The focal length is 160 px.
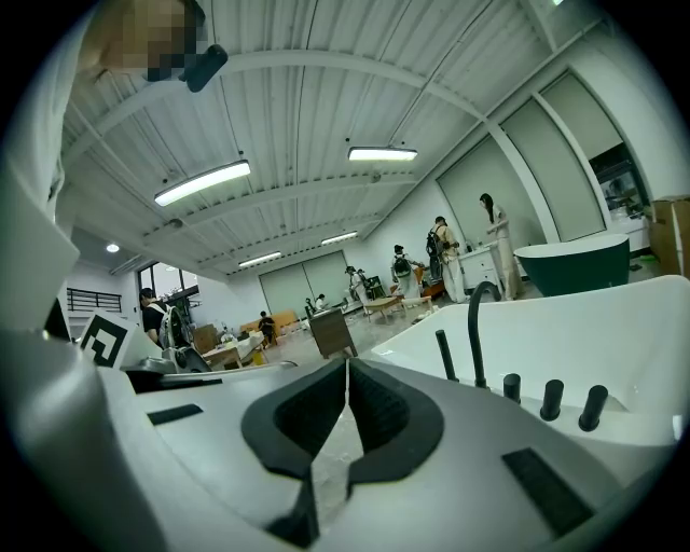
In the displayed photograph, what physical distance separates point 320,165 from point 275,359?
13.052 feet

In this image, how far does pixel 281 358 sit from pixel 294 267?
2795mm

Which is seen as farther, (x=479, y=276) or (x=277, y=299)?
(x=277, y=299)

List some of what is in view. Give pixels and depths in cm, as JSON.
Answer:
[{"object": "faucet", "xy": [474, 322], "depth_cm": 31.6}]

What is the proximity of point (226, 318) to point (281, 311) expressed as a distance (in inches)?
77.11

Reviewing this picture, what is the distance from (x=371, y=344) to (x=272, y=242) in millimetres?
3522

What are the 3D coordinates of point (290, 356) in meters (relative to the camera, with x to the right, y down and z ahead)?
(-1.240, 1.752, 3.210)

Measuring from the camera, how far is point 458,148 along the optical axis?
2.29 metres

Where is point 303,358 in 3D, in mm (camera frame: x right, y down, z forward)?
(-849, 1592, 2869)

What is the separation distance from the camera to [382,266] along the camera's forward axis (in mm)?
5400

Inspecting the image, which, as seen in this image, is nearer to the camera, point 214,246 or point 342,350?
point 342,350

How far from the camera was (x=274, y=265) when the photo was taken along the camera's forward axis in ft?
16.29

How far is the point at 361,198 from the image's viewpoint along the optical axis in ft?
12.45

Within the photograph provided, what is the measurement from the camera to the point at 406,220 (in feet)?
14.23

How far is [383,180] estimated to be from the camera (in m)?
2.95

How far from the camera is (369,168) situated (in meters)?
2.71

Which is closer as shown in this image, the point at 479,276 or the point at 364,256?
the point at 479,276

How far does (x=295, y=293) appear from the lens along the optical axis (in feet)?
16.42
